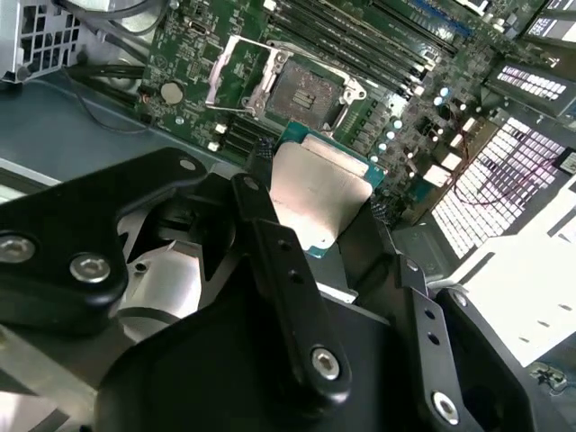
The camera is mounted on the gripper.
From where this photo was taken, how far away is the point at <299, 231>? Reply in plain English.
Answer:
The scene depth at the point at <299, 231> is 15.7 cm.
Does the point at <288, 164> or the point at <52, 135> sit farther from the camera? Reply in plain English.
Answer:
Of the two, the point at <288, 164> and the point at <52, 135>, the farther is the point at <52, 135>.
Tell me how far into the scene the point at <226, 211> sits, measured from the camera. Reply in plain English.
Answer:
From where the picture was taken, the point at <226, 211> is about 10.5 cm away.
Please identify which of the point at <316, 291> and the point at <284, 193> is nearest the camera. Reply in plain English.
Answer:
Between the point at <316, 291> and the point at <284, 193>, the lens is nearest to the point at <316, 291>.
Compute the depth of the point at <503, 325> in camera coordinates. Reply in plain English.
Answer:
The point at <503, 325> appears at a camera distance of 53.3 cm.
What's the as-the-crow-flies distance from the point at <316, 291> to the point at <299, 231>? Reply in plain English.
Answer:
The point at <316, 291> and the point at <299, 231> sit about 8.0 cm from each other.
